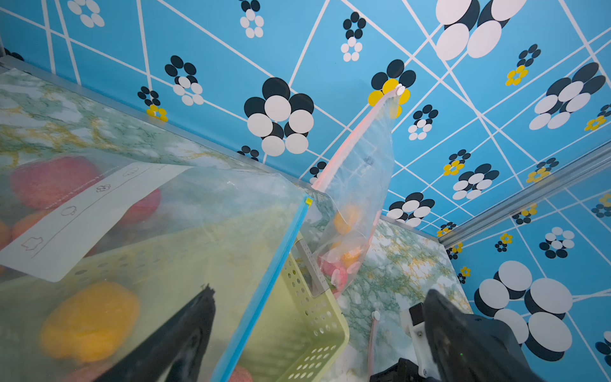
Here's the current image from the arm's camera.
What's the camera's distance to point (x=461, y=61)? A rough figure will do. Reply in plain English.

It's about 0.40 metres away.

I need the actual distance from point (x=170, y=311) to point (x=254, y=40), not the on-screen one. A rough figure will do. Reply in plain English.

Roughly 0.38 metres.

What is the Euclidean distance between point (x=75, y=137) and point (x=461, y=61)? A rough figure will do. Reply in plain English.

Around 0.67 metres.

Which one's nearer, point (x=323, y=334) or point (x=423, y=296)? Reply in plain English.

Point (x=323, y=334), by the look of it.

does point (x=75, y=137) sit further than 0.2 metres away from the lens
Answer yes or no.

yes

